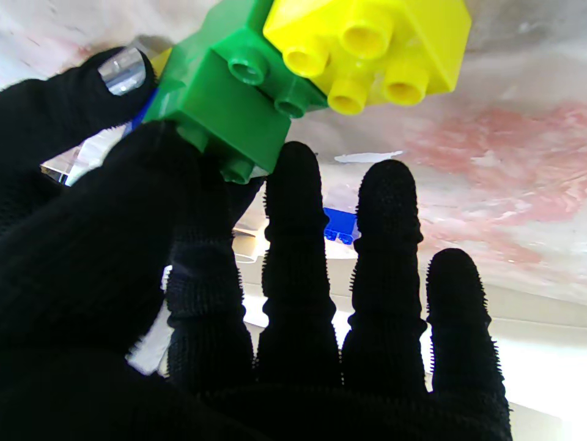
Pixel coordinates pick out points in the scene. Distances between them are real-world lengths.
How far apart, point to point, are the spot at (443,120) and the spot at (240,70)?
Approx. 7.9 centimetres.
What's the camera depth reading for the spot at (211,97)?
Approx. 9.1 centimetres.
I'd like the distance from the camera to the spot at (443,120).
Approx. 12.6 centimetres.
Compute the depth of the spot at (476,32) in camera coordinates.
Approx. 8.4 centimetres.
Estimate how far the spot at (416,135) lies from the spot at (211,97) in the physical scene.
Approx. 8.9 centimetres.
